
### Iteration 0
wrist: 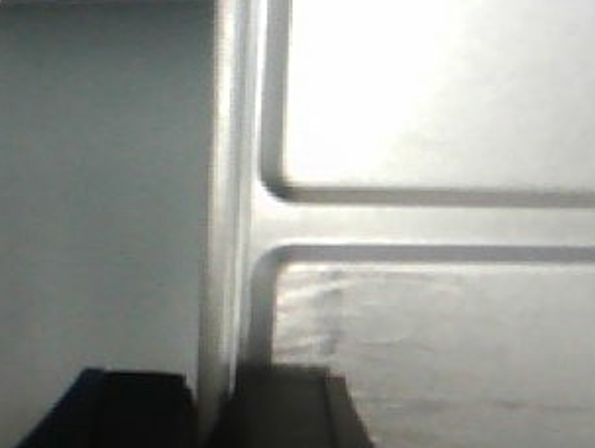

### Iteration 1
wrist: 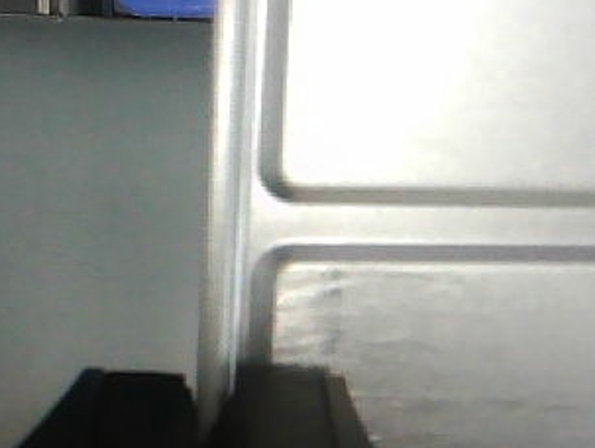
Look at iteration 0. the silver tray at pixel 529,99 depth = 13.0 cm

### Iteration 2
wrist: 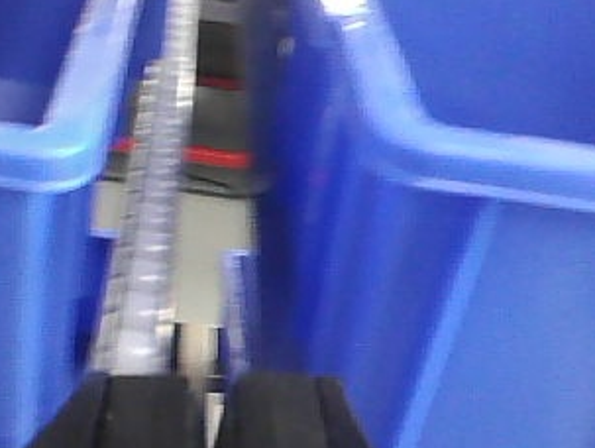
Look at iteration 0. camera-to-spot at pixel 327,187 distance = 12.6 cm
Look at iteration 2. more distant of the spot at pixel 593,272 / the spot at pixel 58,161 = the spot at pixel 593,272
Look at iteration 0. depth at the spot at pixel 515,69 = 12.9 cm
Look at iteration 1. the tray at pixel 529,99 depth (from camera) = 12.9 cm
